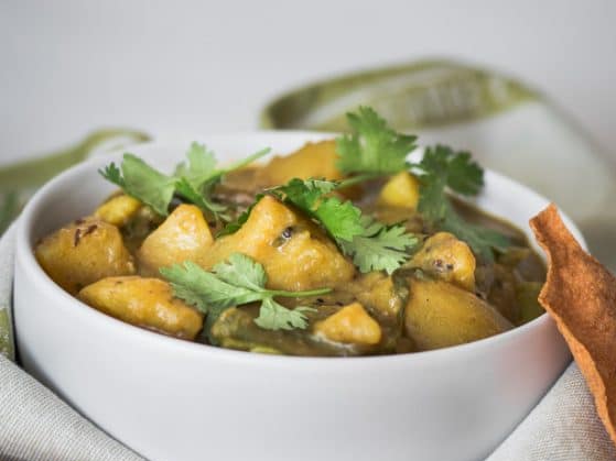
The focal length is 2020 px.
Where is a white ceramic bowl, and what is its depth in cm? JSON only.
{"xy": [279, 396], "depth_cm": 52.1}
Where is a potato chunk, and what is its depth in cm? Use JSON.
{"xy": [284, 249], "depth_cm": 55.4}
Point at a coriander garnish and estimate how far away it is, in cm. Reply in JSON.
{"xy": [239, 292], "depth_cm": 54.3}
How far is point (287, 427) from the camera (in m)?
0.527
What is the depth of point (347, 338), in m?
0.534
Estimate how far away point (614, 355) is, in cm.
55.4
